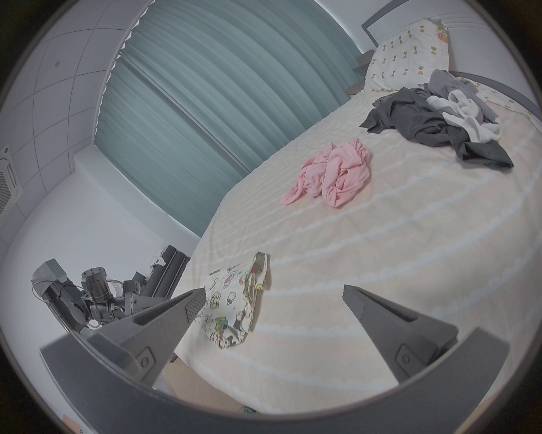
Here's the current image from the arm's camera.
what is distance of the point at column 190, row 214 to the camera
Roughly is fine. Roughly 2.16 meters.
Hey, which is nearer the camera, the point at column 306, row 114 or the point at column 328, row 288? The point at column 328, row 288.
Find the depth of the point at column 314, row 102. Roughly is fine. Roughly 1.12 meters.
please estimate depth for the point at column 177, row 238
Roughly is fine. Roughly 2.17 meters.
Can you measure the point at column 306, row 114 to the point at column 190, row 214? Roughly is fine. Roughly 2.11 meters.
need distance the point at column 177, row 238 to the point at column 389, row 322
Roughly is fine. Roughly 2.69 meters.
